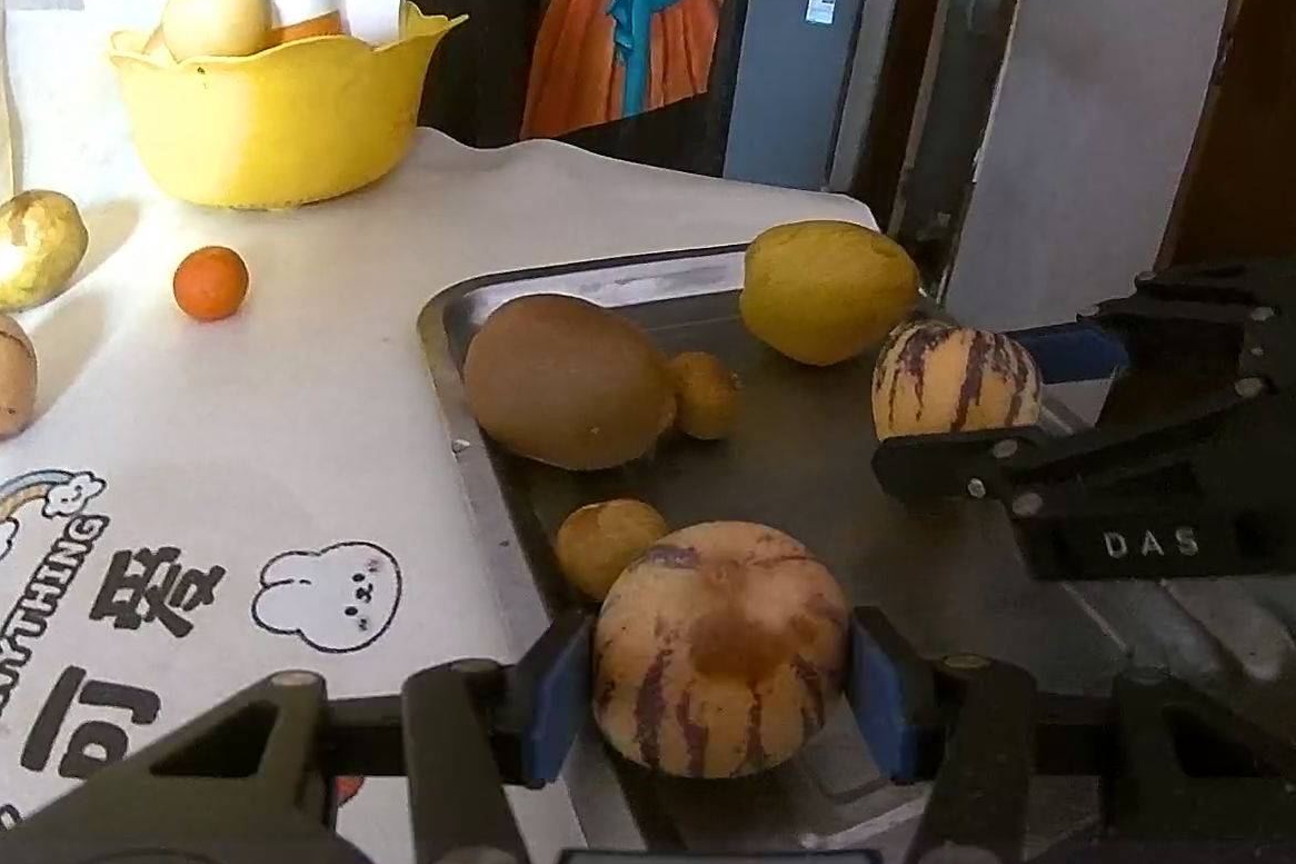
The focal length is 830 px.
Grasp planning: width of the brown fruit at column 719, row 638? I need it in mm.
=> around 44mm
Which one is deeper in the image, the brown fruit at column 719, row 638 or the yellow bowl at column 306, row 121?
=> the yellow bowl
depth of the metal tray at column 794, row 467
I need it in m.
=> around 0.265m
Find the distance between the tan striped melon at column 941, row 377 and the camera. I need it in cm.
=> around 22.5cm
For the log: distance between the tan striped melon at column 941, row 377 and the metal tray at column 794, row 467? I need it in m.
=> around 0.061m
